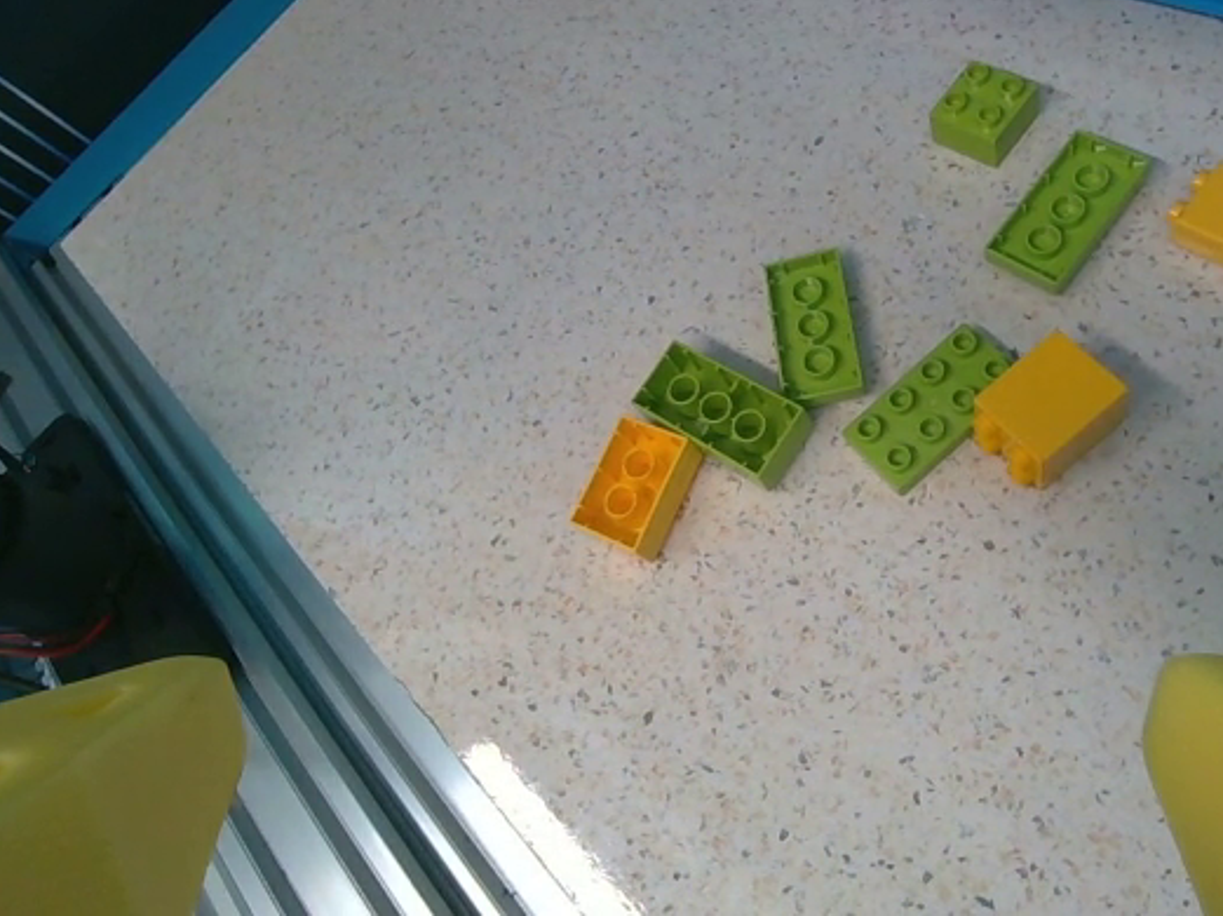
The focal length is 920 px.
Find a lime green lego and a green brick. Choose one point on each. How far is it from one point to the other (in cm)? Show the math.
Lime green lego: at (989, 106), depth: about 37.1 cm
Green brick: at (1092, 177), depth: about 35.9 cm
Offset in the image plane: about 4.8 cm
Depth offset = 37.1 - 35.9 = 1.2 cm
Distance = sqrt(offset in the image plane^2 + depth offset^2) = sqrt(4.8^2 + 1.2^2) = 4.9 cm
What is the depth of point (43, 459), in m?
0.49
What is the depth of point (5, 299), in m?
0.58
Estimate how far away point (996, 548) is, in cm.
32.0
